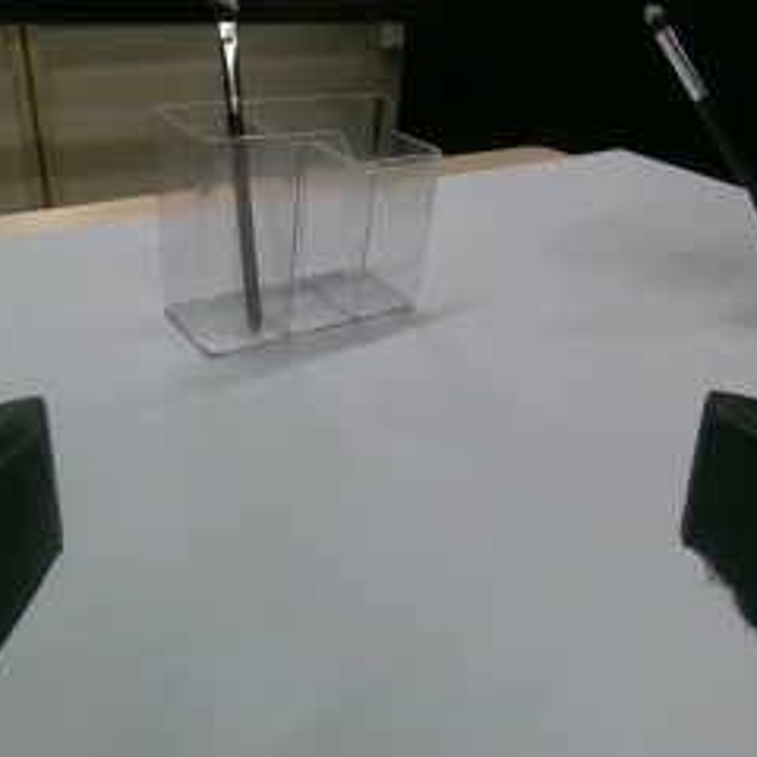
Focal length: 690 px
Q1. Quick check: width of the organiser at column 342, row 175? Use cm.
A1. about 13.0 centimetres

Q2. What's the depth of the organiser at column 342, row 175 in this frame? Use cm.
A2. about 30.4 centimetres

